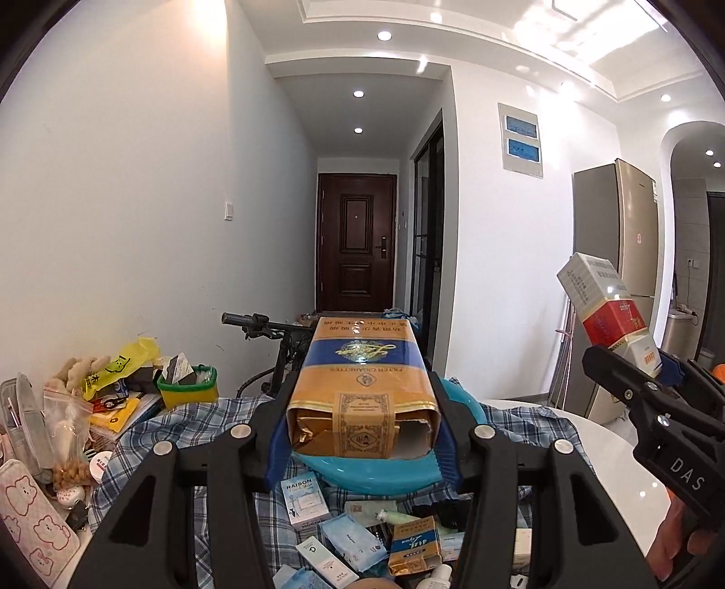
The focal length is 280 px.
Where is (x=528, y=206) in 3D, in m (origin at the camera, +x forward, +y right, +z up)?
(1.495, 1.081, 0.648)

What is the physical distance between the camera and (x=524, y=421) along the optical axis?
485mm

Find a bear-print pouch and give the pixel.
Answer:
[32, 512]

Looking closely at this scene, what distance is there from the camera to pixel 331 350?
0.398 ft

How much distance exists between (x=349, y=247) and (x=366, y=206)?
26.91 inches

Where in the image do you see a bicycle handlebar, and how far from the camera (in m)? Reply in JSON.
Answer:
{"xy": [247, 322], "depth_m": 0.797}

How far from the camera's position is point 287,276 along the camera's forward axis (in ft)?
8.64

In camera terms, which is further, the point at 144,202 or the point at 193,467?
the point at 144,202

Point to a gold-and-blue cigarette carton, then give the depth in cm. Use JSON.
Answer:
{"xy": [363, 385], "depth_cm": 9.7}

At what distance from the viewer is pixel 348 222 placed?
413.4cm

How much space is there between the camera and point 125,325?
1.987ft

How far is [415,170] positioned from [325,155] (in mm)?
1576

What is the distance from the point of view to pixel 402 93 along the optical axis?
1819 mm

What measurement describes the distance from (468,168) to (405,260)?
7.104ft

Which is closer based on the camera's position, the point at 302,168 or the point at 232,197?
the point at 232,197

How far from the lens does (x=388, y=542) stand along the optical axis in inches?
9.70

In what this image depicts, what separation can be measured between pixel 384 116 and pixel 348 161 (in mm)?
1649

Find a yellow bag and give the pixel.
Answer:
[120, 367]

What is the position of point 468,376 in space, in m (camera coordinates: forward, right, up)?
(1.773, 0.727, -0.481)

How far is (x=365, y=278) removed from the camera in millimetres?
4326

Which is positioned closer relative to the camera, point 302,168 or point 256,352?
point 256,352

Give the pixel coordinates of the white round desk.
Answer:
(603, 458)

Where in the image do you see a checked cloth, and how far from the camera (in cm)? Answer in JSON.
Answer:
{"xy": [190, 422], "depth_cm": 45.2}
